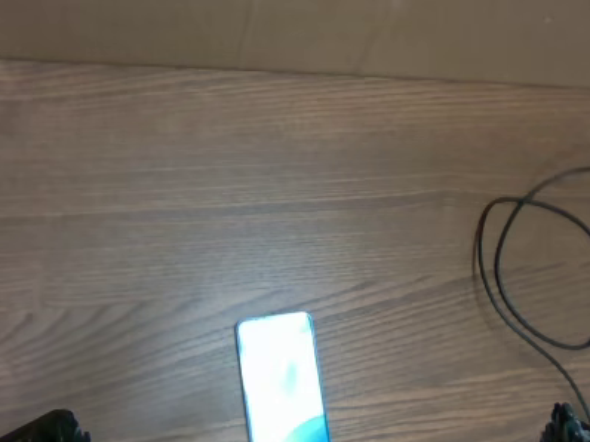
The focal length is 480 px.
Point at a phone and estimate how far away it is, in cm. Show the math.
Position in the image: (289, 435)
Edges: (244, 406), (321, 396)
Size in pixels = √((321 − 244)² + (406 − 396)²) = 78 px
Actual size ≈ 7.5 cm
Distance = focal length × actual size ÷ size in pixels = 480 × 7.5 ÷ 78 = 46.2 cm
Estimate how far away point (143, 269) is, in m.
0.46
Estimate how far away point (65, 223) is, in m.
0.45
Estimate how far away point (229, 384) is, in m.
0.46
